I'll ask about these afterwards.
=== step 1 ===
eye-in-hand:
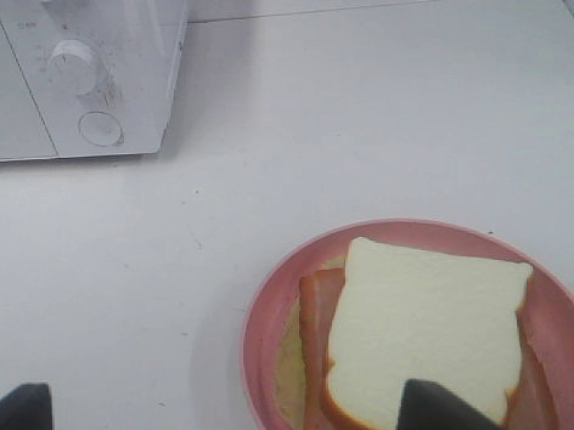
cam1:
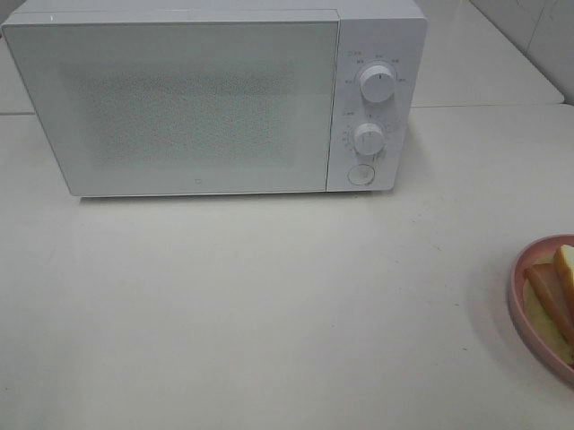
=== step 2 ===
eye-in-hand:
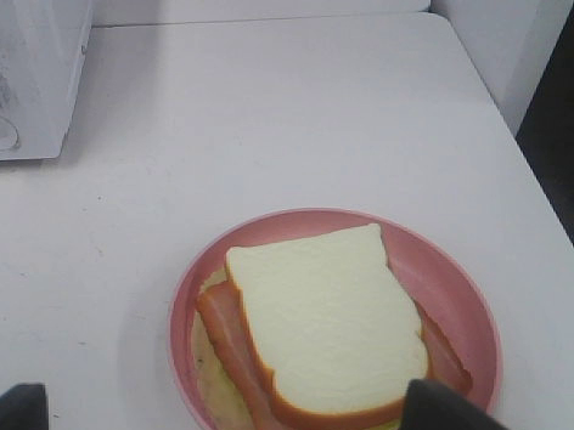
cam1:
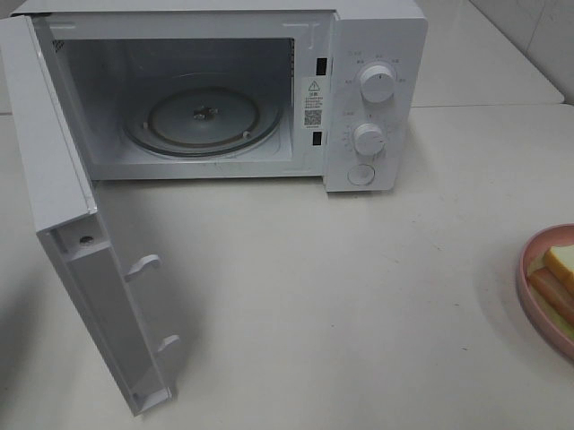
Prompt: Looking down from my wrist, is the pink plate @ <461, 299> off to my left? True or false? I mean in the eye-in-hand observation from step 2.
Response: False.

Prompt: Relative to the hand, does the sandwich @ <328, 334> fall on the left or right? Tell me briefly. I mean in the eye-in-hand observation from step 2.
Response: Should be right.

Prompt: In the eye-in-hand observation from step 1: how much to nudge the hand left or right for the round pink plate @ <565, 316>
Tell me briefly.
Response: My estimate is 8.3 in right.

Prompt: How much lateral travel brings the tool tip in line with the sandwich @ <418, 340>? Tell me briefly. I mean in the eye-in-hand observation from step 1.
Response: Something like 4.5 in right.

